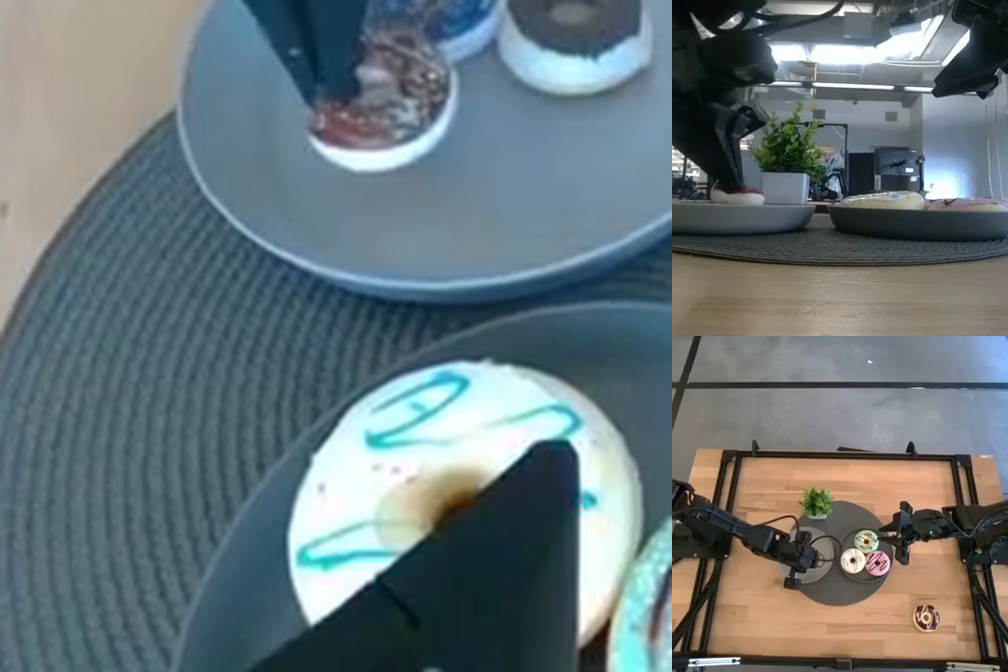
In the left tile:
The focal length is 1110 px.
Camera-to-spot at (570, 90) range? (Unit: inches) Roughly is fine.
14 inches
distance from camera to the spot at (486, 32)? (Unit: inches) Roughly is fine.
14 inches
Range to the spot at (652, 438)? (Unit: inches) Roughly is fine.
11 inches
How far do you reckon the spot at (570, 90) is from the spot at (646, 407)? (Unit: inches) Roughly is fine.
5 inches
